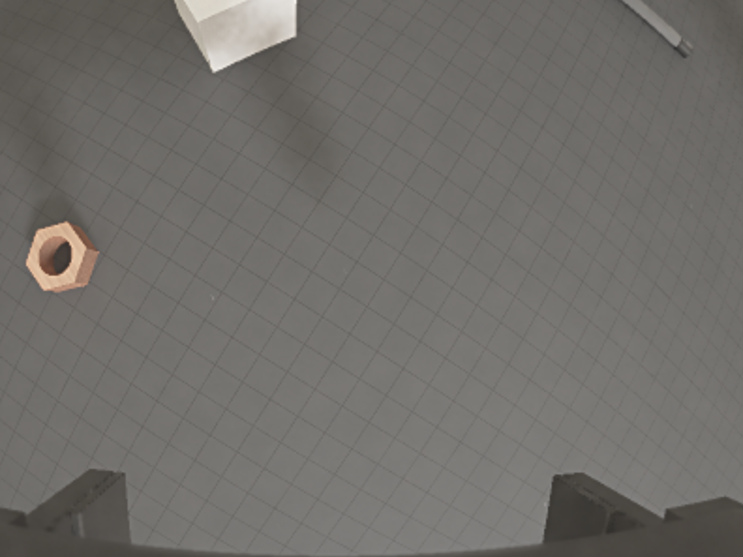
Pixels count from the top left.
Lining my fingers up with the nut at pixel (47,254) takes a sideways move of 120 millimetres to the left.
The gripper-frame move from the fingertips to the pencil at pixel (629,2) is 177 millimetres to the right, 233 millimetres up and 94 millimetres forward.
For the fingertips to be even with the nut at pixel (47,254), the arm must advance 87 millimetres.
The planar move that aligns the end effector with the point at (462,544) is 63 millimetres to the right and 56 millimetres down.
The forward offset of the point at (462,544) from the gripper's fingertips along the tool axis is 96 millimetres.
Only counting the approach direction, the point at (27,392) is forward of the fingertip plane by 92 millimetres.
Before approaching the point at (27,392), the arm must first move 135 millimetres to the left and 15 millimetres up.
